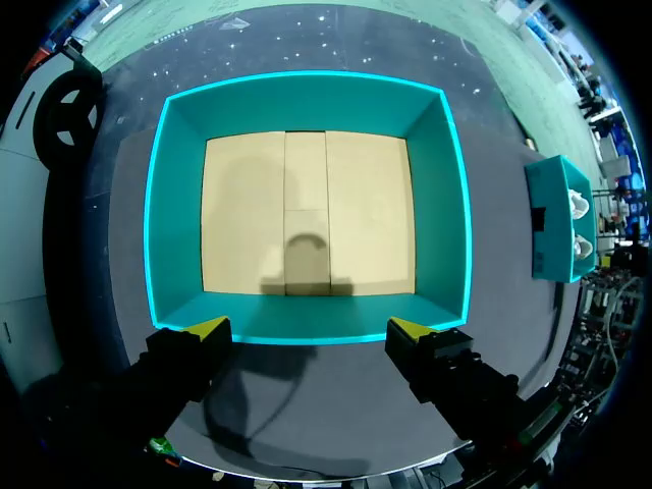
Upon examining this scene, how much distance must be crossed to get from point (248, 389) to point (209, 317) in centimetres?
21.6

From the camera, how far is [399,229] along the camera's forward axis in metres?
0.331

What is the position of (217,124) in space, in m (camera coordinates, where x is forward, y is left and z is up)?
(0.275, 0.160, 0.188)

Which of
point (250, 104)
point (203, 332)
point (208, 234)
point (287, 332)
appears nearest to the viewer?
point (203, 332)

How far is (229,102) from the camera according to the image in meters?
0.227

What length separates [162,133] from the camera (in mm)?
189

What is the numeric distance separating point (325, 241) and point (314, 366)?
21.6cm

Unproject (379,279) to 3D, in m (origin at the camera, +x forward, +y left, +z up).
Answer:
(0.330, -0.096, -0.056)

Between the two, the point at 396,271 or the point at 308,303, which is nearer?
the point at 308,303

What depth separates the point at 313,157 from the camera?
32.4 centimetres

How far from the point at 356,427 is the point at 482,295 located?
1.276ft

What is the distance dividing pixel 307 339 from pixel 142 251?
365mm

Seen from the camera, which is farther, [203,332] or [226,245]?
[226,245]

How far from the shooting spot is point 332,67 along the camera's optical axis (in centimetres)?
31.8

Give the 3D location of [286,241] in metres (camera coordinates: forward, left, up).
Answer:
(0.325, 0.049, 0.003)

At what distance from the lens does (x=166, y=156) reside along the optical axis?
8.22 inches

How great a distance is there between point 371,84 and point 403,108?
0.231 ft

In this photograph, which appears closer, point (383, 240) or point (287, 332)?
point (287, 332)

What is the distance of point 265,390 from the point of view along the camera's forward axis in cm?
33.0

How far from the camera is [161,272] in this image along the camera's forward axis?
210mm

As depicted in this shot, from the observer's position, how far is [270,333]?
0.661 feet

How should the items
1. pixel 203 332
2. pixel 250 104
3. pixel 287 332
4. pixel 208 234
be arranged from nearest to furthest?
pixel 203 332
pixel 287 332
pixel 250 104
pixel 208 234

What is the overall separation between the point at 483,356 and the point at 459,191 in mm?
424
